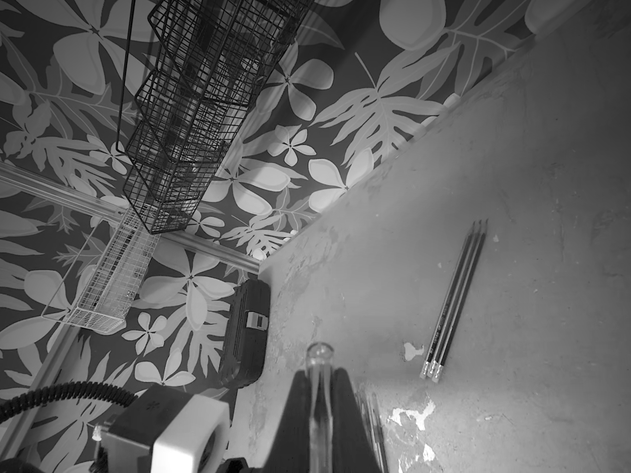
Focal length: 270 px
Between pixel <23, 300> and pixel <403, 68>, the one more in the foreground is pixel <403, 68>.
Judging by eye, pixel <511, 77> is 35.9 centimeters from the camera.
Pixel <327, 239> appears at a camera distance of 60.5 centimeters.
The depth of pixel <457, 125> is 40.9 centimeters.
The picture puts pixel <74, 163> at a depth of 62.3 centimeters.
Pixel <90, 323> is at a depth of 57.0 centimeters.
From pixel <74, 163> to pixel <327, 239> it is 61.7 centimeters.
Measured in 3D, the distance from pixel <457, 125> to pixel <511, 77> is 8.1 centimeters.
